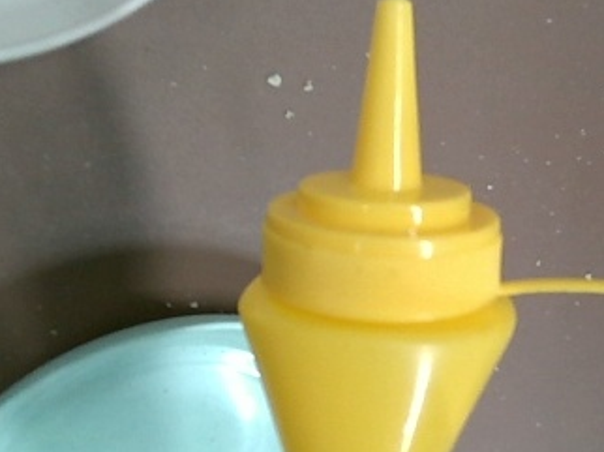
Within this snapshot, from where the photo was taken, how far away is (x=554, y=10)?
0.984 feet

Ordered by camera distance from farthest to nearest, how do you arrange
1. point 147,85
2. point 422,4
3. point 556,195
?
point 556,195 > point 422,4 > point 147,85

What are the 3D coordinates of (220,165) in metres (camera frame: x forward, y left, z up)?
(0.276, 0.029, 0.021)

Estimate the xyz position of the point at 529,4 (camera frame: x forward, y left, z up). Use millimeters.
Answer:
(293, -93, 90)

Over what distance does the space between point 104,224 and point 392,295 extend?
185 millimetres

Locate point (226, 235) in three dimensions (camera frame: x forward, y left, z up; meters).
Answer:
(0.292, 0.029, -0.004)

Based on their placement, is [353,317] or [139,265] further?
[139,265]

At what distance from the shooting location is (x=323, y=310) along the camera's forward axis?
0.11m

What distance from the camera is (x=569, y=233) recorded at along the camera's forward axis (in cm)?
37.7

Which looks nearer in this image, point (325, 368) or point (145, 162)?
point (325, 368)

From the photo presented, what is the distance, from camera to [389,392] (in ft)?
0.34

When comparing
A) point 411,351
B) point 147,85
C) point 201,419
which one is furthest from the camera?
point 201,419

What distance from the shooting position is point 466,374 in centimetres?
10.9

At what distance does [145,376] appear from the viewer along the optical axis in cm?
30.1

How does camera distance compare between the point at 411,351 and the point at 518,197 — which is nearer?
the point at 411,351

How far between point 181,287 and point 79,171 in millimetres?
62

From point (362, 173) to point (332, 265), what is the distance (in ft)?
0.05

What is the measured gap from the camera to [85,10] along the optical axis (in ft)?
0.71

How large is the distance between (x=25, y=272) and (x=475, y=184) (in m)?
0.19

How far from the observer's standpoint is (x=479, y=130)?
0.32 m

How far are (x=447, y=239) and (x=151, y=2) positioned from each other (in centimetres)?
16.8

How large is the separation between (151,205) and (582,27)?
0.643 ft

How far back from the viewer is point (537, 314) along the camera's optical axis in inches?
15.86
